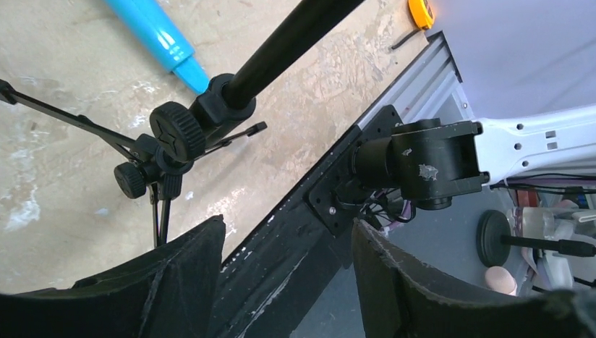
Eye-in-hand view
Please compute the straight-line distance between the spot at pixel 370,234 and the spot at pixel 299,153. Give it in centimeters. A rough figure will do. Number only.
25

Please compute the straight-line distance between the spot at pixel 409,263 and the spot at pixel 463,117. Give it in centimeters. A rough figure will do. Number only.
56

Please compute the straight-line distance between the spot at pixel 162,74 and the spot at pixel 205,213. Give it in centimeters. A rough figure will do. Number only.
13

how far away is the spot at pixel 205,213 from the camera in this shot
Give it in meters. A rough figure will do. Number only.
0.30

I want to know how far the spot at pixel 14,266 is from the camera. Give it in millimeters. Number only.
224

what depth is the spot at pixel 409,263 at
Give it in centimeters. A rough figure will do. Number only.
9

